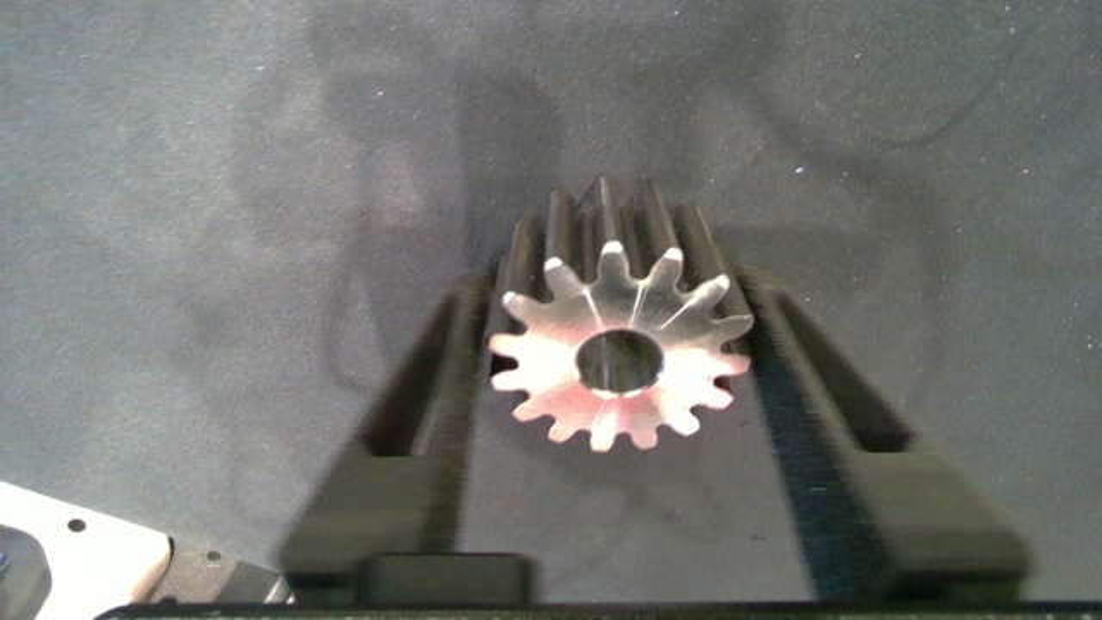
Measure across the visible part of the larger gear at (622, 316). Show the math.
True span: about 5.1 cm
Edges: (608, 448), (636, 196)
Span in pixels = sqrt((636 - 608)^2 + (448 - 196)^2) = 254 px
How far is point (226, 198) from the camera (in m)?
0.12
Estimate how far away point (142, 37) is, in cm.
10.1
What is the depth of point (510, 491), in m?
0.17
